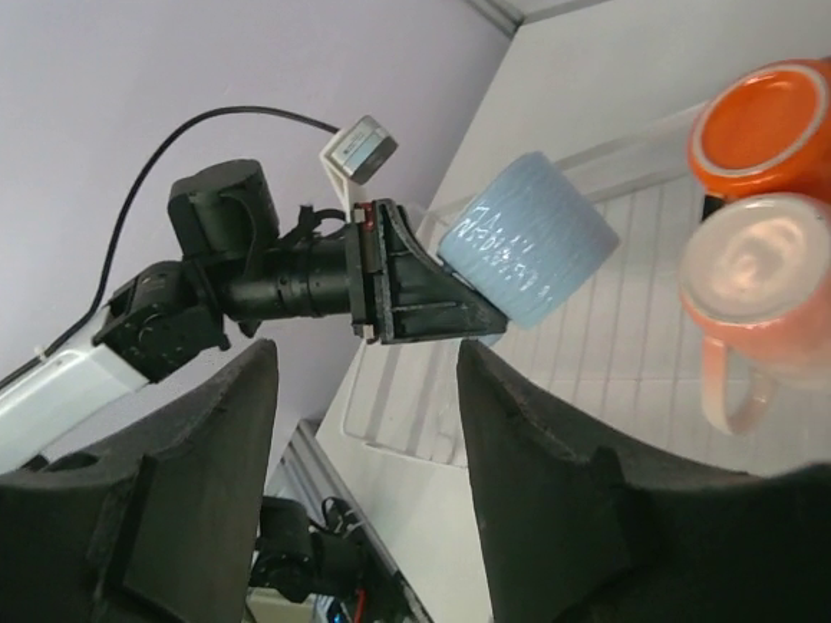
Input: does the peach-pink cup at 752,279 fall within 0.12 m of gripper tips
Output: No
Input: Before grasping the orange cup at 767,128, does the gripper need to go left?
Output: No
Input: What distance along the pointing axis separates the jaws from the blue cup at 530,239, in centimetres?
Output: 16.0
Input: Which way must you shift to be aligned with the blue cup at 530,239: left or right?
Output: right
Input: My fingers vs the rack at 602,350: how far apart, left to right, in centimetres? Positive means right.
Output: +20.1
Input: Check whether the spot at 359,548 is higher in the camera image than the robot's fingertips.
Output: No
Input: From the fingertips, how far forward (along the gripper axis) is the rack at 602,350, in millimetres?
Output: 176
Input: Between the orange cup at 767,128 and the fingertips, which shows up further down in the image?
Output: The fingertips
